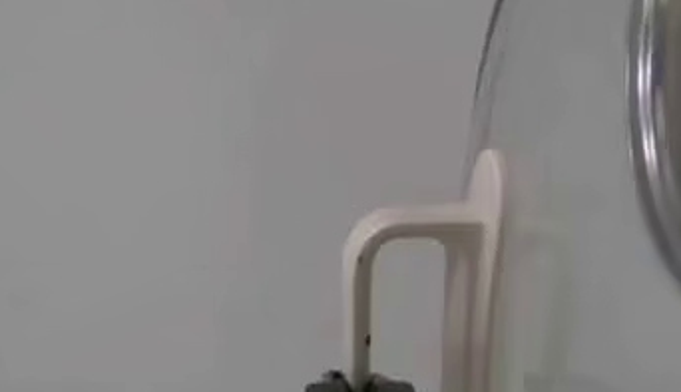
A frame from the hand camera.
Q1. How much distance separates the camera from the spot at pixel (196, 359)?
[A] 44.4 inches
[B] 23.2 inches
A1. [B]

Q2. what depth is the spot at pixel (22, 367) at
[A] 37.3 inches
[B] 15.0 inches
[C] 9.5 inches
[D] 23.7 inches
A2. [D]

Q3. What distance is the spot at pixel (16, 295) from the camera at?
[A] 42.6 inches
[B] 23.2 inches
A3. [B]

Q4. Distance of the spot at pixel (56, 158) from the lens?
[A] 10.2 inches
[B] 22.3 inches
A4. [B]

Q5. Measure the straight-line distance from the spot at pixel (22, 367) to the spot at pixel (26, 337).
[A] 0.3 inches
[B] 1.2 inches
[C] 2.6 inches
[D] 0.6 inches
A5. [B]

Q6. How far into the scene is the spot at pixel (279, 122), counting from the camera?
[A] 21.6 inches
[B] 35.7 inches
A6. [A]

Q7. distance camera the spot at pixel (164, 219)
[A] 12.3 inches
[B] 40.9 inches
[C] 74.6 inches
[D] 22.4 inches
A7. [D]

